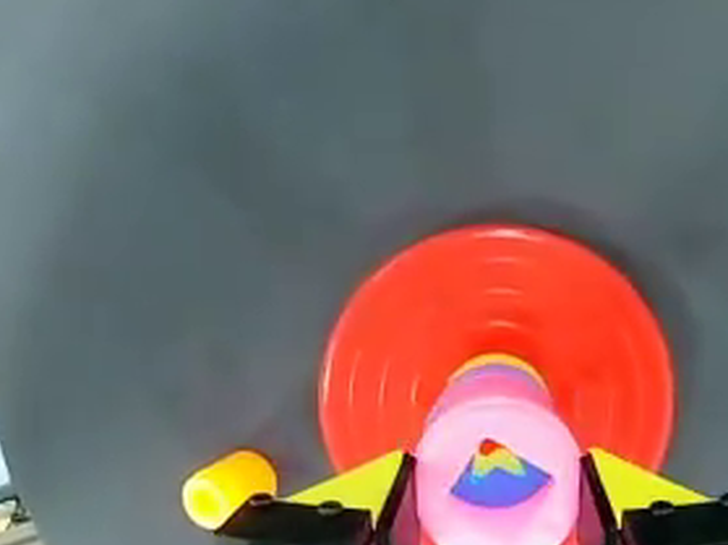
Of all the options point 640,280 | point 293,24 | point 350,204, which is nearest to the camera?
point 640,280

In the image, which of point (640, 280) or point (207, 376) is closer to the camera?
point (640, 280)

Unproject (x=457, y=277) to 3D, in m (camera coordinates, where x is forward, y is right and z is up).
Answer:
(0.253, 0.043, -0.002)

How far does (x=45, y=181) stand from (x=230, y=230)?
0.17m

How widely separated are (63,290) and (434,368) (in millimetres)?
256

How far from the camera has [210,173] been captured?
0.32 m

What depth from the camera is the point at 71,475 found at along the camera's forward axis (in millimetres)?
321

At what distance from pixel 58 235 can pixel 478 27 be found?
1.002ft

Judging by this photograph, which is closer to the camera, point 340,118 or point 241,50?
point 340,118

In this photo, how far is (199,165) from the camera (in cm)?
32.0

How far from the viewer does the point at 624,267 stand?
0.837 feet

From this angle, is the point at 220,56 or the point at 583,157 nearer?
the point at 583,157

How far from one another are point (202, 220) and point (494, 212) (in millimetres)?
167

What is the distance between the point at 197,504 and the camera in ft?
0.77

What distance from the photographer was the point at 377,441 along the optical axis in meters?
0.25

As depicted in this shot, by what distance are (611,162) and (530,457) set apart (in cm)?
21.4

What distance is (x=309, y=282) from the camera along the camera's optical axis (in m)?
0.29

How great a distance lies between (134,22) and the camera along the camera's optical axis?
353 millimetres

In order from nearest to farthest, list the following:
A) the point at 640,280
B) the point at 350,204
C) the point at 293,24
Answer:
the point at 640,280, the point at 350,204, the point at 293,24

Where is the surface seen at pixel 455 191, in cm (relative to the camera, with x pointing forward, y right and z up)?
(28.1, 4.7, 4.2)

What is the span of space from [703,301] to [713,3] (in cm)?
18.7

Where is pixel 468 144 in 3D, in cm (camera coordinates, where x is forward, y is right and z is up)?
(28.2, 5.3, 6.8)

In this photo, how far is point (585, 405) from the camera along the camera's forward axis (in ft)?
0.75
